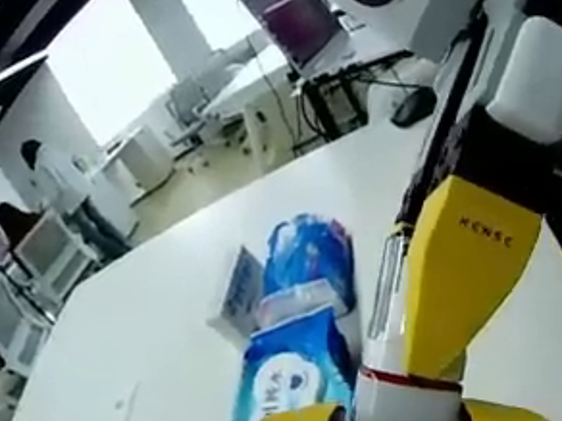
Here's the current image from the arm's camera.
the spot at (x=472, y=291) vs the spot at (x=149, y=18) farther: The spot at (x=149, y=18).
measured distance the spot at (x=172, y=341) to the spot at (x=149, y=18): 5093 mm.
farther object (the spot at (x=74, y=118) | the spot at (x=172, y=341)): The spot at (x=74, y=118).
